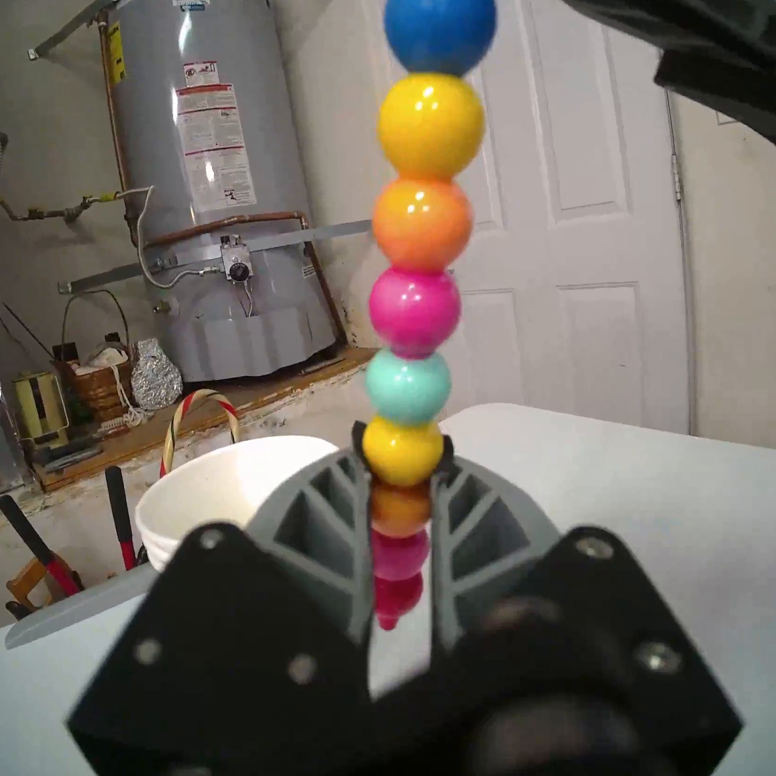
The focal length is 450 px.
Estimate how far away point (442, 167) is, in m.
0.075
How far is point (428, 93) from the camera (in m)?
0.070
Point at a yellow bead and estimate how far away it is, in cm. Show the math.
Position in the image: (430, 118)
Opposite edges: (429, 178), (432, 73)
Span in the image = sqrt((432 - 429)^2 + (178 - 73)^2) = 105 px
Real span ≈ 1.7 cm
Distance = focal length * real span / span in the image = 450 * 1.7 / 105 = 7.3 cm
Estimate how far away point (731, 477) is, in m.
0.330
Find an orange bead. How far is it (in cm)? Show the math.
Position in the image: (422, 218)
Opposite edges: (419, 271), (425, 180)
Span in the image = sqrt((425 - 419)^2 + (271 - 180)^2) = 91 px
Real span ≈ 1.5 cm
Distance = focal length * real span / span in the image = 450 * 1.5 / 91 = 7.4 cm
